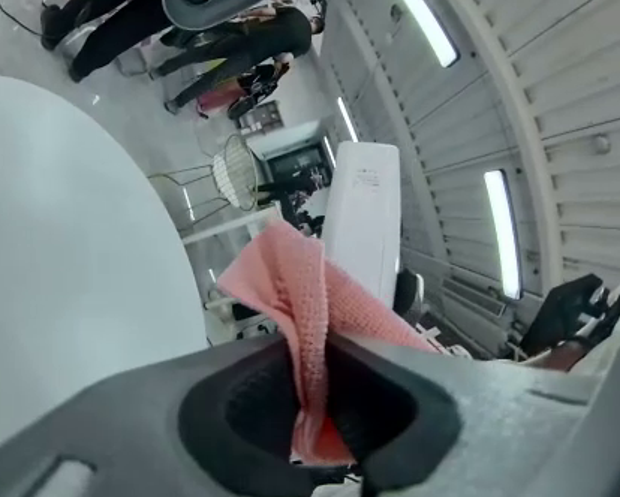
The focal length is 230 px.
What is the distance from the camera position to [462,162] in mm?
2346

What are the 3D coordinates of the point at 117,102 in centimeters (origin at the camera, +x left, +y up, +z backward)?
(133.5, 95.5, -107.6)

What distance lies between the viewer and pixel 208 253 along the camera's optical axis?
203.1cm

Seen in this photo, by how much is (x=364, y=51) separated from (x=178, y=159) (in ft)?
11.14

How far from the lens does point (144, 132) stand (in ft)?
4.59

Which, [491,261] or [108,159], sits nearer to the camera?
[108,159]

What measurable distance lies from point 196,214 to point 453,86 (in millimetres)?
3043

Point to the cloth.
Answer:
(306, 319)

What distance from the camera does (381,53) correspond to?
8.976 feet

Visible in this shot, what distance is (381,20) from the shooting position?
2254 mm

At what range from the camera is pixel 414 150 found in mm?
3219

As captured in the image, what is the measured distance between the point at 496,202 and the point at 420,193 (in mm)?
1917

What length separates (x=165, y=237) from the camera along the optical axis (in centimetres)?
36.4

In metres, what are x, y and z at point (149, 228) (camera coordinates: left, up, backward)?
(0.264, 0.027, -0.326)

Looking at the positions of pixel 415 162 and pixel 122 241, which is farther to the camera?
pixel 415 162

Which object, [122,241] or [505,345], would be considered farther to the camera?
[505,345]

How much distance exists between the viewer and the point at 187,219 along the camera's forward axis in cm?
179.4

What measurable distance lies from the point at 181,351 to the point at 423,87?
3468mm
